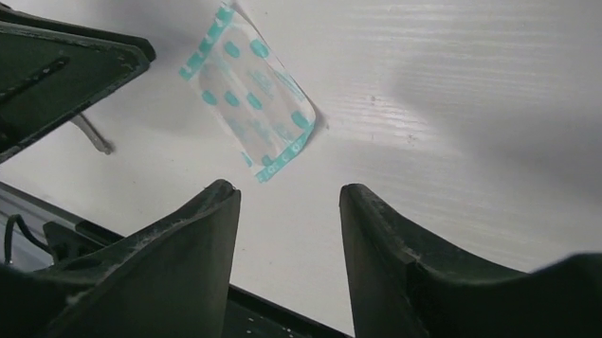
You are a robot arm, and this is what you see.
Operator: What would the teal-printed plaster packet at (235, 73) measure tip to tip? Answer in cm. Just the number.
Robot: 8.8
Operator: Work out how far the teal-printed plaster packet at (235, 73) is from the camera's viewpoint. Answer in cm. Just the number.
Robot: 23.6
